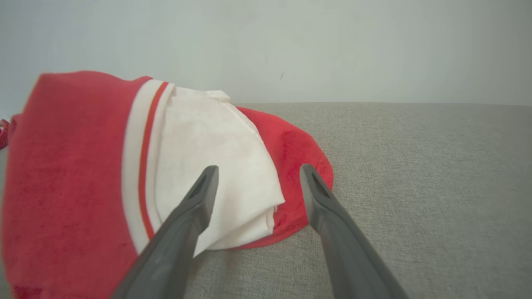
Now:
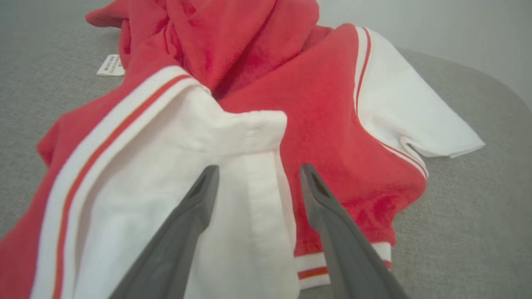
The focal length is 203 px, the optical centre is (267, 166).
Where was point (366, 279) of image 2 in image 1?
on the gripper
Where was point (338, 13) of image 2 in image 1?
[374, 83]
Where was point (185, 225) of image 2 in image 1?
on the gripper
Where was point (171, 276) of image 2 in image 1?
on the gripper
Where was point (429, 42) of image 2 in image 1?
[468, 87]
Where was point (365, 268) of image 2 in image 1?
on the gripper
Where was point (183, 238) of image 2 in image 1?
on the gripper
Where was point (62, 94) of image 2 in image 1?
hidden
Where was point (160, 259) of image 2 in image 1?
on the gripper
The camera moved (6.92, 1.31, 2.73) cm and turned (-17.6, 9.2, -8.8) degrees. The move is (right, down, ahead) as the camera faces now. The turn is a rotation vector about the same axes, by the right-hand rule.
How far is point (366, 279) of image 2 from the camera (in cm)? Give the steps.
Match in image 1: it moves with the camera, so can't triangulate
Estimated depth ≈ 5.7 cm
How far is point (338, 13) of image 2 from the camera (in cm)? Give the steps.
Match in image 1: (374, 83)
Lens distortion: small
With the camera's turn undone = (374, 83) rotated by (17.6, -9.2, 8.8) degrees = (367, 26)
Disparity in x = 367 - 338 = 29 px
Pixels from centre = 367 - 267 = 100 px
Depth = (focal length × move right - pixels from centre × move ahead) / disparity = (203 × 6.92 - 100 × 2.73) / 29 = (1404.76 - 273) / 29 = 1131.76 / 29 = 39.0 cm
